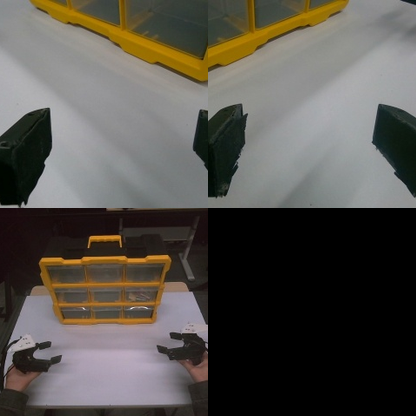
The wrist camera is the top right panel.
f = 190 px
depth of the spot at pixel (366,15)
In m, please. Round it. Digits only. 0.43
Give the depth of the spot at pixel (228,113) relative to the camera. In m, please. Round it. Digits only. 0.08
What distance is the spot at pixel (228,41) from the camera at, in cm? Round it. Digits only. 24
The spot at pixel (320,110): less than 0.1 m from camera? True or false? false
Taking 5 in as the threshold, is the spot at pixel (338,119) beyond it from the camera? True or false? true
